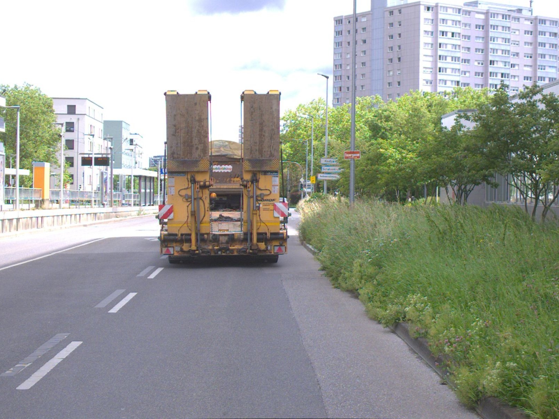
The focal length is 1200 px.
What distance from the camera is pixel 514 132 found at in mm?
26953

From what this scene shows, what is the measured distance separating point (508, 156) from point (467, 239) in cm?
1228

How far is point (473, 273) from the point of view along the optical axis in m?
13.2

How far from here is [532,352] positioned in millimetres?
7617

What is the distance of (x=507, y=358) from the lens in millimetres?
8212

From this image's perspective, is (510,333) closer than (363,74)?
Yes

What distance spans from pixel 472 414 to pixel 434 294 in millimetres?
4489

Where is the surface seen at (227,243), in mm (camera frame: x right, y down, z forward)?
(-1018, 655, 23501)

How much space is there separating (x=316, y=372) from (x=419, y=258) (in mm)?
4924

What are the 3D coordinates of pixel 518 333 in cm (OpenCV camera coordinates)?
(176, 91, 882)

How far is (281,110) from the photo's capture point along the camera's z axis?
23.1 metres

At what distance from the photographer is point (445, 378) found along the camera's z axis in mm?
9743

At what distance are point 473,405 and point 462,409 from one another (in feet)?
0.75

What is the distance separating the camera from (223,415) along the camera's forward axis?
27.0 ft

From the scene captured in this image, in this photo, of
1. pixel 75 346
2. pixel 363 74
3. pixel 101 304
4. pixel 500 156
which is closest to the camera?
pixel 75 346

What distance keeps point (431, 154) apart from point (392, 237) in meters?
21.7

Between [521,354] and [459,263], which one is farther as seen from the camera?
[459,263]

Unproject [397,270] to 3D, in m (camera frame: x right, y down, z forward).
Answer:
(1.43, 0.73, 14.52)

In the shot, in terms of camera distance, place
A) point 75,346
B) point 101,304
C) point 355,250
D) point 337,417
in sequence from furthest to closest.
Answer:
point 355,250 > point 101,304 > point 75,346 > point 337,417

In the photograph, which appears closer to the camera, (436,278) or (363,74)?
(436,278)

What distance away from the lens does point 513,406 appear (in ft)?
25.0

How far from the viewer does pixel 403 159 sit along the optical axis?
4551 centimetres

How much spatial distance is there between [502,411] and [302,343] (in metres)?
4.57
